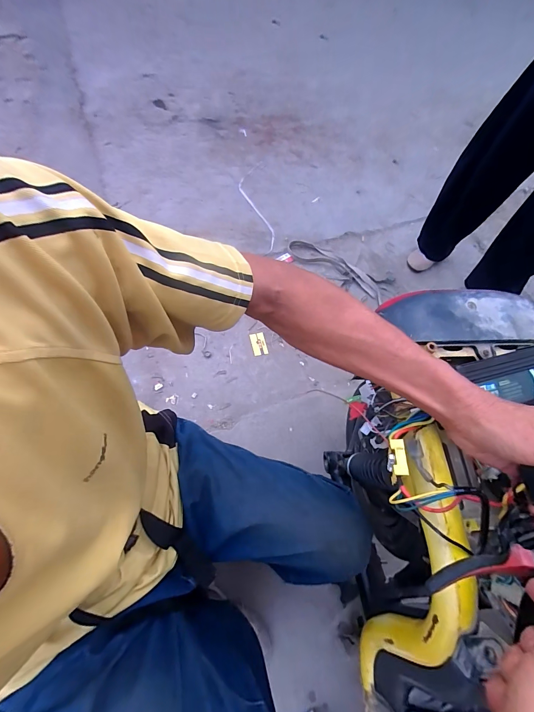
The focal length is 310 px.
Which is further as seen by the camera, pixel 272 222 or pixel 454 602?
pixel 272 222

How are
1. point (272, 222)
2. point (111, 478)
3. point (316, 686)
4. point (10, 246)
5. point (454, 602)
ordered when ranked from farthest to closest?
point (272, 222), point (316, 686), point (454, 602), point (111, 478), point (10, 246)

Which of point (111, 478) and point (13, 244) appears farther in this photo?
point (111, 478)

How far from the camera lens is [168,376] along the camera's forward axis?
100.7 centimetres

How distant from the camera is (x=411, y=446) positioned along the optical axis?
36.8 cm

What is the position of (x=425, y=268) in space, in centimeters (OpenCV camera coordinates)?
(63.6, -35.9, 124.2)

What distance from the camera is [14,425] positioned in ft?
0.57

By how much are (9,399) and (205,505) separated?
397 millimetres

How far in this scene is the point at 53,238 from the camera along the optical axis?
18.4cm

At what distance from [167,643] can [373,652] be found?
31.3cm

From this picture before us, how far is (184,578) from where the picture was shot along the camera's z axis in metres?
0.49

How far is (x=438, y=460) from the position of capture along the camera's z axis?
381 mm

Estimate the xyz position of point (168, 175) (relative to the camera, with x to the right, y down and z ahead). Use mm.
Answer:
(-449, -827, 1352)

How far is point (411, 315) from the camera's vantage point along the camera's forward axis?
450mm

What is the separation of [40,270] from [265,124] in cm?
171.6

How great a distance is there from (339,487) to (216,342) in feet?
2.15

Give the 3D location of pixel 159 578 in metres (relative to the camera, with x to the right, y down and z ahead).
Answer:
(-0.154, 0.317, 0.448)

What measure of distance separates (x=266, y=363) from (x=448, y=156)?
4.678 feet

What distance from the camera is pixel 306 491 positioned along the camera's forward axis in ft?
1.74

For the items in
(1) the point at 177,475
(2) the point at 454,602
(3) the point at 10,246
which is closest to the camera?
(3) the point at 10,246

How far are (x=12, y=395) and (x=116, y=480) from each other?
0.18 meters

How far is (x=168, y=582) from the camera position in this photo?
0.46 metres

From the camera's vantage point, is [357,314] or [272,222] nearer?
[357,314]
